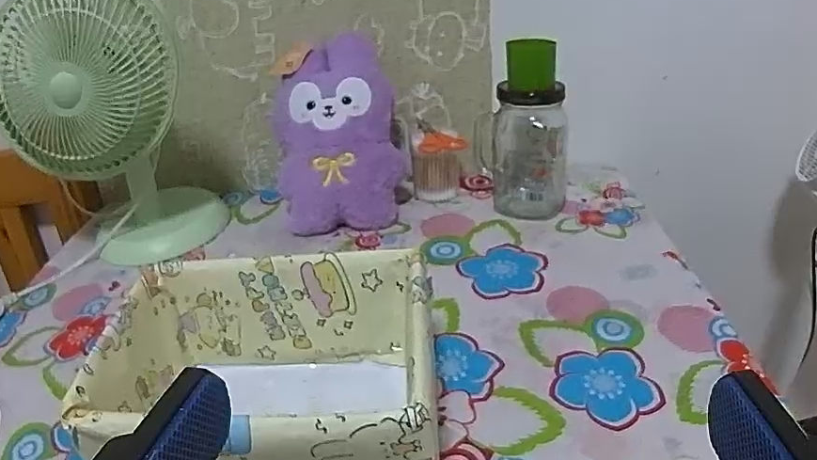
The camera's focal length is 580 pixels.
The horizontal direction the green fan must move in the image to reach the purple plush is right.
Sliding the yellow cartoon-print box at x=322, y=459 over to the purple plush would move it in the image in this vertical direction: up.
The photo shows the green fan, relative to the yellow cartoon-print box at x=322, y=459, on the left.
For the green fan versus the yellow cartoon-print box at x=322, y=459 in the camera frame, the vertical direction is up.
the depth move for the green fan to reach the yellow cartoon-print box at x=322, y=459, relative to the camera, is closer
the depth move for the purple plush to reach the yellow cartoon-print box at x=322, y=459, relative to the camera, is closer
